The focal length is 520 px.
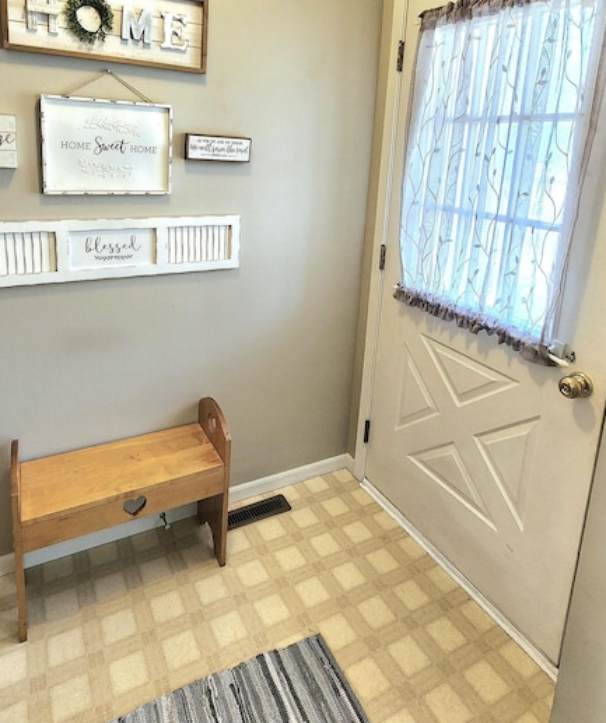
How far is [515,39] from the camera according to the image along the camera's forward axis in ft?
4.71

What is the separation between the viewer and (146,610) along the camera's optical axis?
185 centimetres

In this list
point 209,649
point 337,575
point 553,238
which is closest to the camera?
point 553,238

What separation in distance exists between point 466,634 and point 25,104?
2191mm

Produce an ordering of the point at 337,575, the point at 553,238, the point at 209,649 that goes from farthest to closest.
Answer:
the point at 337,575, the point at 209,649, the point at 553,238

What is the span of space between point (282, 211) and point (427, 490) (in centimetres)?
125

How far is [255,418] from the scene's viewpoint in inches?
90.0

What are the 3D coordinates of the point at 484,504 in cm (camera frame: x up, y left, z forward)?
(-48, -62, 192)

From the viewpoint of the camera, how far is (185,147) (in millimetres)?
1701

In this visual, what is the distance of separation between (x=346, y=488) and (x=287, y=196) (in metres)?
1.37

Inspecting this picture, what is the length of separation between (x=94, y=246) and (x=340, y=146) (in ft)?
3.49

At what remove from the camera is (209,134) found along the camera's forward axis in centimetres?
173

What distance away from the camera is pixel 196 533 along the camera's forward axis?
2184 mm

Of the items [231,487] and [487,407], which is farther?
[231,487]

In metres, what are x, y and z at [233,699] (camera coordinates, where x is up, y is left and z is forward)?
(-0.94, 0.20, 1.60)

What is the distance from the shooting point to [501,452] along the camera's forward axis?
1.82 m

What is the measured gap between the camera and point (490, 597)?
1.96m

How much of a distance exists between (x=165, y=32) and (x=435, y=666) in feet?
7.14

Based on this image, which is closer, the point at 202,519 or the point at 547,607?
the point at 547,607

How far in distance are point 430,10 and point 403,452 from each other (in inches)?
67.0

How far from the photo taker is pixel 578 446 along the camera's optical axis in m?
1.57

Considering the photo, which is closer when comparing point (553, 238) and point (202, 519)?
point (553, 238)

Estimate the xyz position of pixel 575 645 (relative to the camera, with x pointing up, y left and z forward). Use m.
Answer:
(-0.62, -0.60, 1.29)
